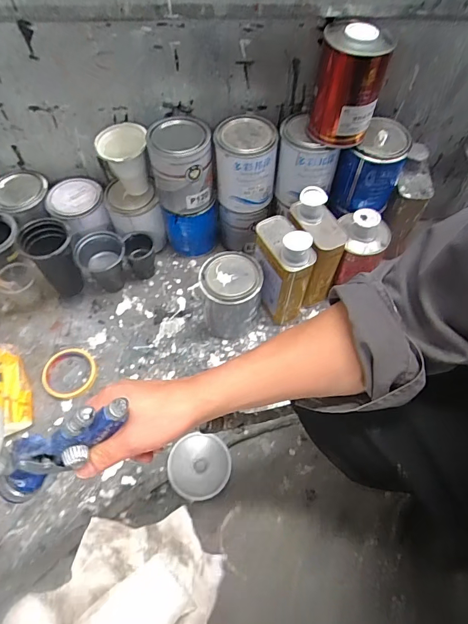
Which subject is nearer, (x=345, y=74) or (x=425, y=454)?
(x=425, y=454)

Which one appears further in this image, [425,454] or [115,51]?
[115,51]

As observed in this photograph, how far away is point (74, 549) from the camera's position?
60.4 centimetres

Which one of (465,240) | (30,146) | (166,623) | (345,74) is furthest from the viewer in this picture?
(30,146)

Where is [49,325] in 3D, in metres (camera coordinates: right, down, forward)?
(-0.361, 0.027, 0.805)

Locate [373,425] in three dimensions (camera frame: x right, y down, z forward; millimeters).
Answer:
(138, 112, 406)

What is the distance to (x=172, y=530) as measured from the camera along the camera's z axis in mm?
418

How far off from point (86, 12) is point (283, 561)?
839 millimetres

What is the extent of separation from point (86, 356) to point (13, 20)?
53.5 cm

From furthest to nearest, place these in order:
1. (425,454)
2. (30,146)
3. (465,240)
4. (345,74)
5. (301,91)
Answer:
(30,146) → (301,91) → (345,74) → (425,454) → (465,240)

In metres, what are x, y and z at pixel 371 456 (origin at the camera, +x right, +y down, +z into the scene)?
(0.139, 0.146, 0.415)

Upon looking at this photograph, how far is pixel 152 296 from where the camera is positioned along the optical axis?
84.3cm

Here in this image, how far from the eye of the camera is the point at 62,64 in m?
0.664

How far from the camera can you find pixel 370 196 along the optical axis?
2.480 ft

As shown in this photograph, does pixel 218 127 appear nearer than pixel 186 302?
Yes

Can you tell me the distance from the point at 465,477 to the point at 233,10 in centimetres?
63.9

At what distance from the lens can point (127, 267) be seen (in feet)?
2.814

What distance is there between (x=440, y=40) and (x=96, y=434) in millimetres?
727

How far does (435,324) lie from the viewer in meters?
0.351

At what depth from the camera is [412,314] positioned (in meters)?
0.361

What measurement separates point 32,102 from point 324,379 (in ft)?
2.302

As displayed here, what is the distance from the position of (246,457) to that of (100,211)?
0.544m

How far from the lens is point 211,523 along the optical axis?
62.0 cm
